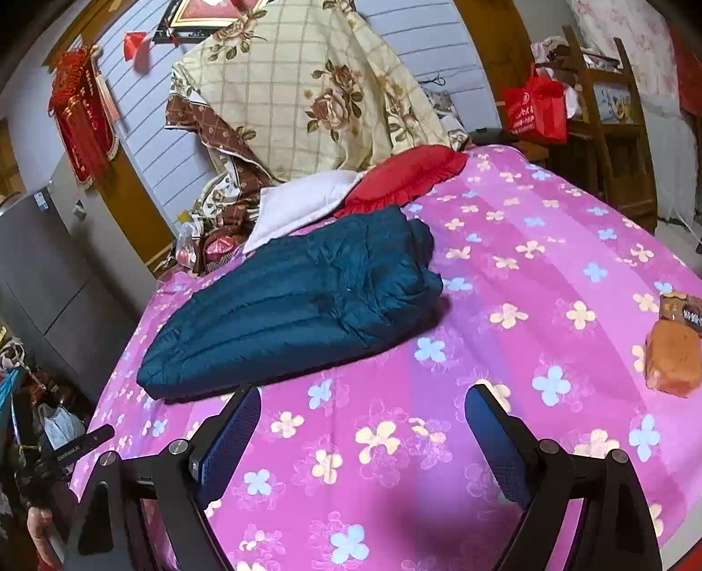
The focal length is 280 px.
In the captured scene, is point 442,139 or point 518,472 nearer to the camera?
point 518,472

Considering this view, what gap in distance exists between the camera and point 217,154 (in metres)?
1.02

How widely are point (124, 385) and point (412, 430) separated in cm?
82.7

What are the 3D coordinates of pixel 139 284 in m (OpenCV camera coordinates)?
(-1.426, -0.044, 1.511)

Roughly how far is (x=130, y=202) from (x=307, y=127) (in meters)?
1.09

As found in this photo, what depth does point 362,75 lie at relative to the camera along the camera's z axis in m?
0.86

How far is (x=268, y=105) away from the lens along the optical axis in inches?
36.75

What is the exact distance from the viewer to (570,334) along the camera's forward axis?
0.765 ft

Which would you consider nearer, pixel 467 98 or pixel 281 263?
pixel 281 263

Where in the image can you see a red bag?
[536,109]

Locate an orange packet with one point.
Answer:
(673, 362)

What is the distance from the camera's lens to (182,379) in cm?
37.9

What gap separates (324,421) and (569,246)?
0.42 metres

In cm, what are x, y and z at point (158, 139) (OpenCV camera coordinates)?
(-98.5, -77.8, 105.3)

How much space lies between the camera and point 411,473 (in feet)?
0.67

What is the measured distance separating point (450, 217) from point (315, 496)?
52.8 centimetres

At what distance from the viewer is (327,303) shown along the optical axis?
361 mm

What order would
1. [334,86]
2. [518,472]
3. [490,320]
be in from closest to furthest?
[518,472], [490,320], [334,86]

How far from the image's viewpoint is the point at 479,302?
1.084 feet
